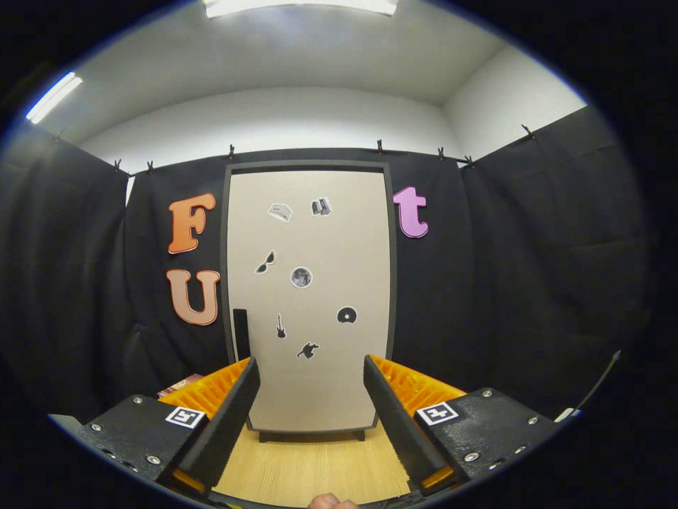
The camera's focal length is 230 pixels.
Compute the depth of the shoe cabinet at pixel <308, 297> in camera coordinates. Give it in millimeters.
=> 458 mm
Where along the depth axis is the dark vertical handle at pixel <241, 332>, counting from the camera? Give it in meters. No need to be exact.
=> 0.42 m
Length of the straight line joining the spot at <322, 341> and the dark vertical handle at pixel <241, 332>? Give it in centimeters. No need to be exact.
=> 17 cm
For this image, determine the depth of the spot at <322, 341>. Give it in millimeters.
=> 456 mm
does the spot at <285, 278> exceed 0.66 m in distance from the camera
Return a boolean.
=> False
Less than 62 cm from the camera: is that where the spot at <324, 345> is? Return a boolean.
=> True
